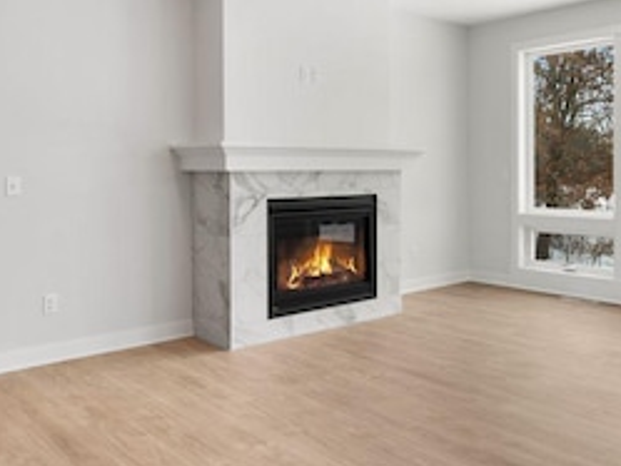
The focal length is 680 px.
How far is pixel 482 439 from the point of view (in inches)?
116

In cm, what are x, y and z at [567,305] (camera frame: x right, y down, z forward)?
(220, 61, 557)

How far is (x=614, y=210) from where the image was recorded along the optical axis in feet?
18.3

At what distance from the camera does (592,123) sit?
5804mm

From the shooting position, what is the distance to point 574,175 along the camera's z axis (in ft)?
19.6

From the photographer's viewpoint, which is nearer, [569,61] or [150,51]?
[150,51]

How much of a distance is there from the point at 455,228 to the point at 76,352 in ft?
12.3

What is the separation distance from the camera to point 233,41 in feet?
15.3

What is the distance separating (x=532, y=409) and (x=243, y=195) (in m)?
2.36

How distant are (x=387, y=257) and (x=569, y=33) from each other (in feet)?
8.67

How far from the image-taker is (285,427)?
3.24 metres

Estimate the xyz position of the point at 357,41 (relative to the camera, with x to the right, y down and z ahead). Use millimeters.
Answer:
(403, -1560, 5336)

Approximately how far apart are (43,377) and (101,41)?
2101 millimetres

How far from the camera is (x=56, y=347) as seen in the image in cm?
454

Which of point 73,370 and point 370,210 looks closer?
point 73,370

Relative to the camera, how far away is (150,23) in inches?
187

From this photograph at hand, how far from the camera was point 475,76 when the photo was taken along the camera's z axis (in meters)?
6.70

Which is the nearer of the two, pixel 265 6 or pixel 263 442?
pixel 263 442

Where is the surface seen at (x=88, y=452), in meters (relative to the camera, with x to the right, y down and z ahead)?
(-0.89, 0.90, 3.09)

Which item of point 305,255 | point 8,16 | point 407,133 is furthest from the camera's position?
point 407,133

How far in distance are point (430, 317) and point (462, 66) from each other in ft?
9.36

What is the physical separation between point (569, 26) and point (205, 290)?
12.8 feet

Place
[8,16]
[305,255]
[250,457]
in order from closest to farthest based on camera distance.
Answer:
[250,457]
[8,16]
[305,255]
